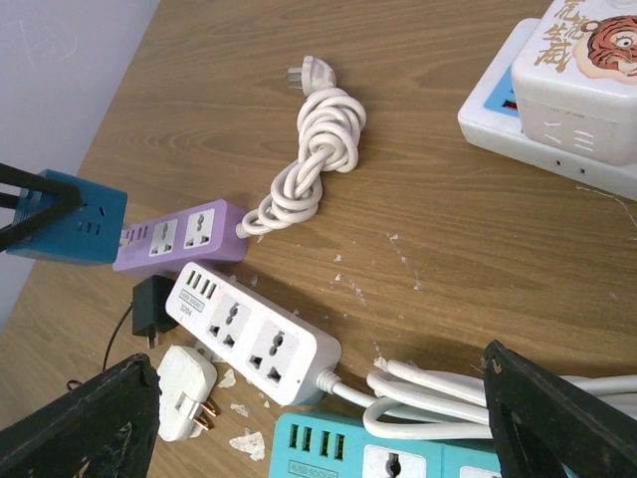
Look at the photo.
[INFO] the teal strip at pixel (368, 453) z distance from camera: 20.4 cm
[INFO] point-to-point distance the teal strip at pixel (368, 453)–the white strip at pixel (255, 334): 10.9 cm
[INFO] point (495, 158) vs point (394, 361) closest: point (394, 361)
